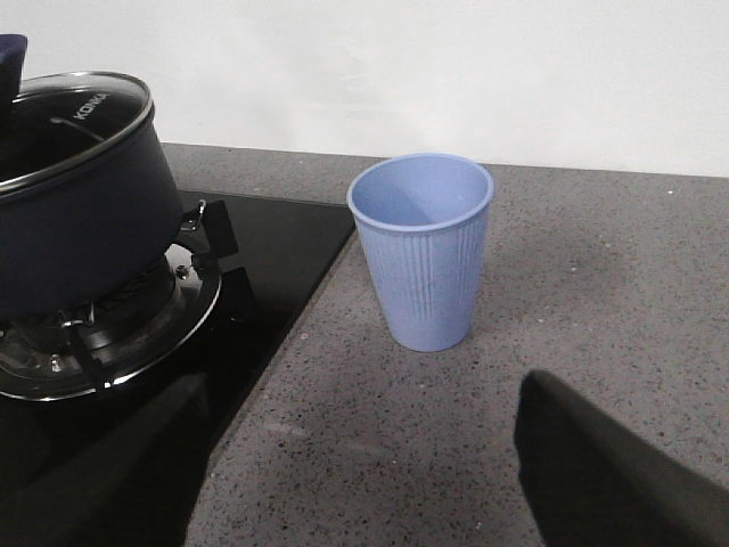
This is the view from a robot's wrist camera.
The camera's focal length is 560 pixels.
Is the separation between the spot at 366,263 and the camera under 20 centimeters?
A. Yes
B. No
B
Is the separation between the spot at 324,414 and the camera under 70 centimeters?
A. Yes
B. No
A
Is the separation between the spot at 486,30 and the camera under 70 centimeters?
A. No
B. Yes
B
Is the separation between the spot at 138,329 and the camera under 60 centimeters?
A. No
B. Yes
B
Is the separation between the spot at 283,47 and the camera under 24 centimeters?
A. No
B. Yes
A
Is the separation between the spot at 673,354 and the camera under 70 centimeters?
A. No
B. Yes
B
